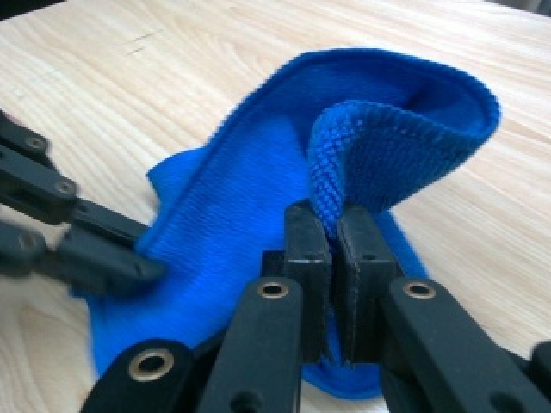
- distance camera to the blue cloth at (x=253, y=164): 146 millimeters.
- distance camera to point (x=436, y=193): 209 millimeters.
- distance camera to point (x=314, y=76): 141 millimeters.
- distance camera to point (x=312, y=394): 135 millimeters.
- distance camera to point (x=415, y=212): 201 millimeters.
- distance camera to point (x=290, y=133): 150 millimeters.
